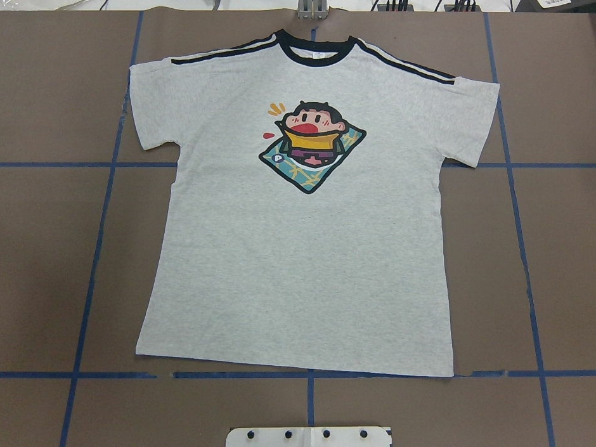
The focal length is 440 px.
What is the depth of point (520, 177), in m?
0.894
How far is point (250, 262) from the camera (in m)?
0.824
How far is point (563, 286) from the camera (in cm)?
81.8
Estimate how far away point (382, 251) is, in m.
0.833
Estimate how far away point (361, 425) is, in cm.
73.1
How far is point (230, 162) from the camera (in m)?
0.891
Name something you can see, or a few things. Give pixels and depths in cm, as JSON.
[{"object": "aluminium frame post", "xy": [312, 4], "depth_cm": 98.7}]
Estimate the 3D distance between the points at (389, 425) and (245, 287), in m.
0.338
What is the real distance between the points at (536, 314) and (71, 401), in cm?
81.4
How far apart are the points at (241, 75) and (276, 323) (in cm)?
54.2
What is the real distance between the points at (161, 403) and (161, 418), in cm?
2.4
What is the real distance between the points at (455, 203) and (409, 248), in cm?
13.4
